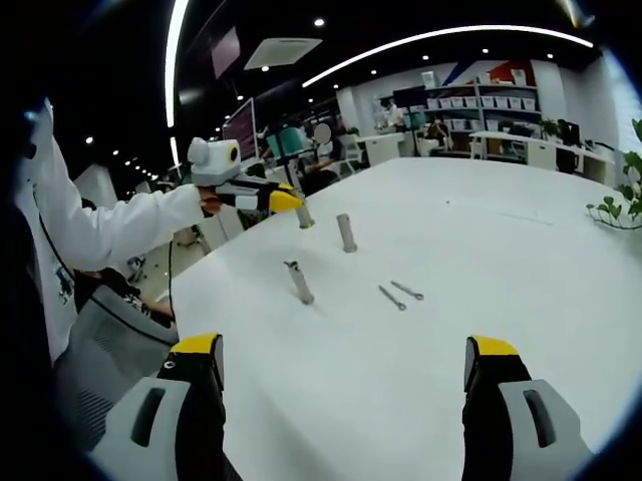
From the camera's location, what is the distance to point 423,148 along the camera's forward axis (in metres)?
3.576

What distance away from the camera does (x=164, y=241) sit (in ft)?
0.909

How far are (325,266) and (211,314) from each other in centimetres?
21.3

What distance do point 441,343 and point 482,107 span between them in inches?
209.75

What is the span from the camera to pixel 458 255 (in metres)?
0.280

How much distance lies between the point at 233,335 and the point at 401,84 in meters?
6.215

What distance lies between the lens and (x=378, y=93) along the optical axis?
4720 millimetres

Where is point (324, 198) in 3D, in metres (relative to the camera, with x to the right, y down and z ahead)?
(-0.032, -0.152, 0.686)

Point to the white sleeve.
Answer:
(130, 221)

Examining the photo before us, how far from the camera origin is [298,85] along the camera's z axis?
4.849 feet

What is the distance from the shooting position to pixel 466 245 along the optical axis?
29.4 cm

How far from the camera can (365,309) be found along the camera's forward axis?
0.245m

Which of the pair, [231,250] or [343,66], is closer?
[231,250]

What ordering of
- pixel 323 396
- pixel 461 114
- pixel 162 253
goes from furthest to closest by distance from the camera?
pixel 461 114 > pixel 162 253 > pixel 323 396

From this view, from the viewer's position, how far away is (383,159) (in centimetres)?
331.7

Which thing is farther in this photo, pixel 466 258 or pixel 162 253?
pixel 162 253

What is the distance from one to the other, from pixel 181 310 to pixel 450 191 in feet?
2.268

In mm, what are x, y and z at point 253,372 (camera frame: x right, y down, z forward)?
(-90, 142, 195)
